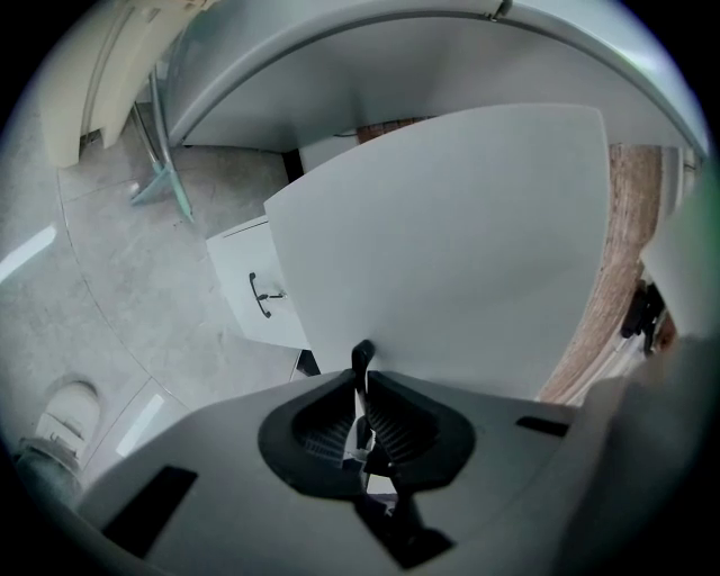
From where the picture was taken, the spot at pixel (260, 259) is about 12.9 in away.
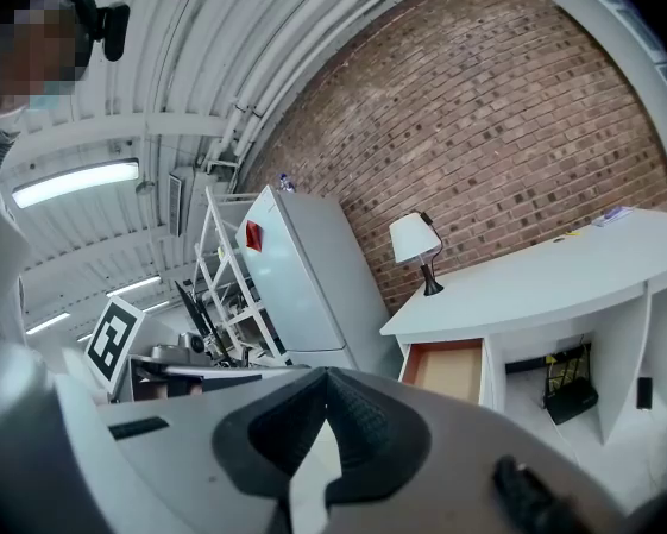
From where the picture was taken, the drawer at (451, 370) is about 21.7 in away.
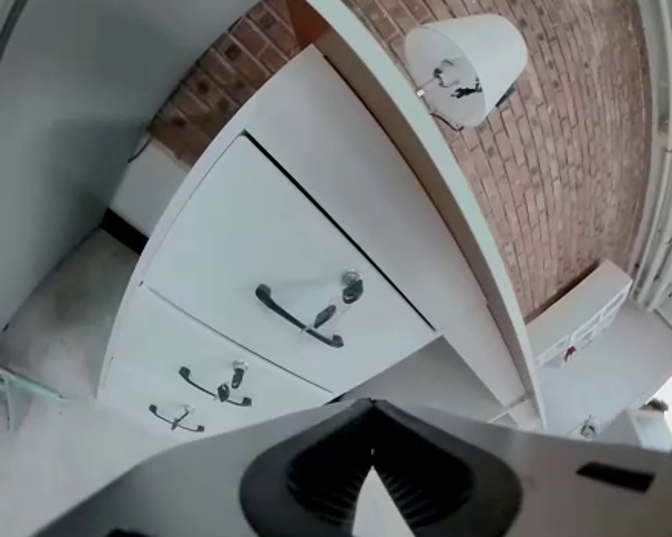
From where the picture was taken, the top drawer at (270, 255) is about 8.4 in away.
